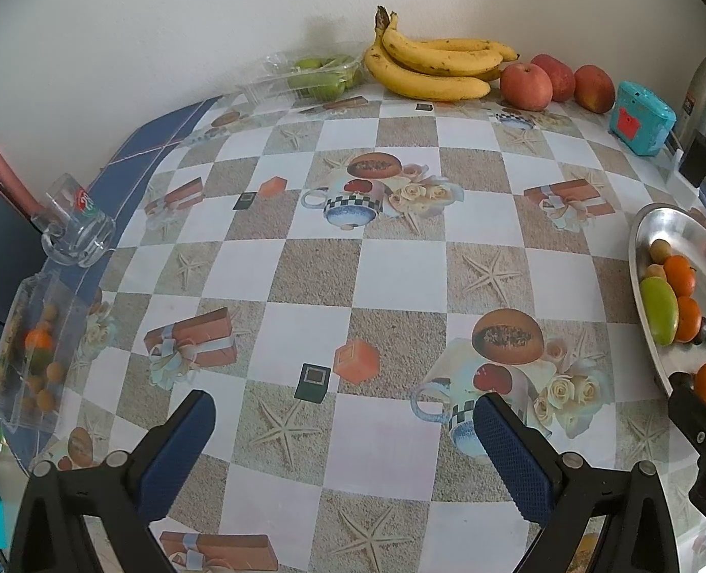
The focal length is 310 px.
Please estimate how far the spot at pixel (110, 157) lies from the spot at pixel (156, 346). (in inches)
That's roughly 29.9 inches.
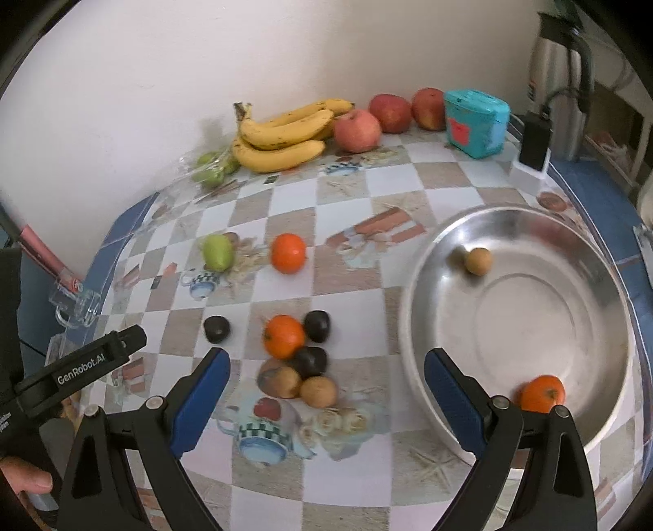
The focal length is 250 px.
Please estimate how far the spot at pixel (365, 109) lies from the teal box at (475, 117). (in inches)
That's roughly 9.5 inches.
